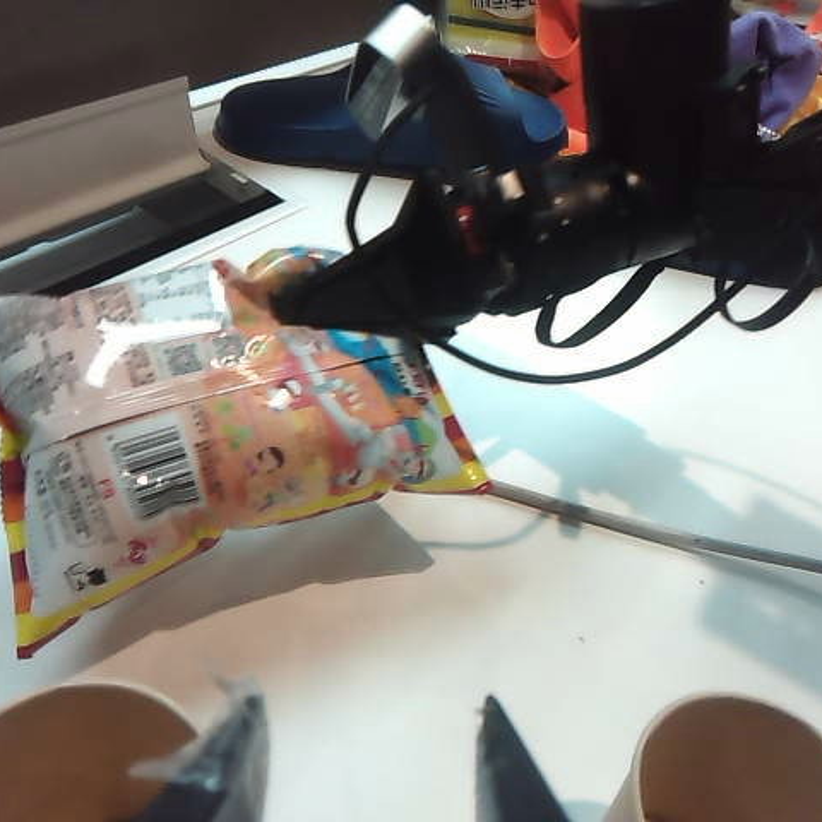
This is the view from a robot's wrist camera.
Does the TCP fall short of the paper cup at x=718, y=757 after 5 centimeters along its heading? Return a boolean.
True
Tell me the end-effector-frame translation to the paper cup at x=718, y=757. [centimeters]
Right by 10.1 centimeters, then down by 15.3 centimeters, then forward by 11.3 centimeters
